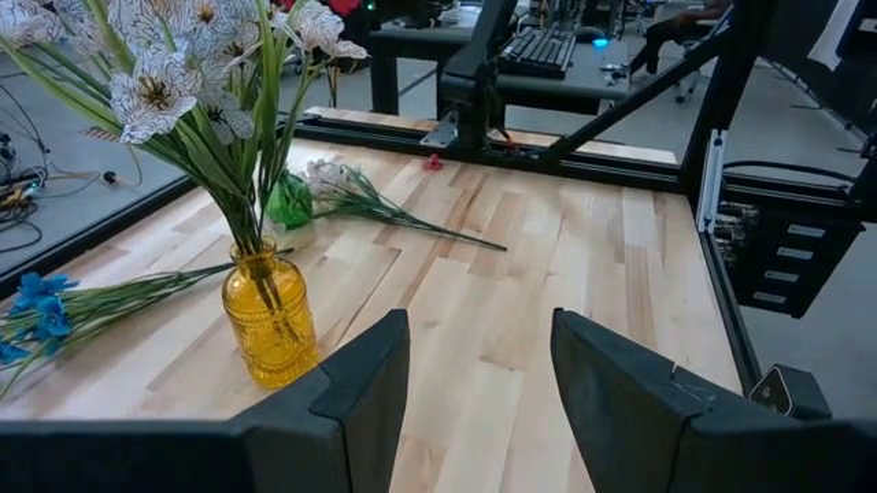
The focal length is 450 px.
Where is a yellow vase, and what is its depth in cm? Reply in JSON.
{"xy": [263, 288], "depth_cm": 33.3}
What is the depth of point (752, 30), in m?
0.553
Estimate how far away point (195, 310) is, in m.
0.457
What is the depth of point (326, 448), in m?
0.052
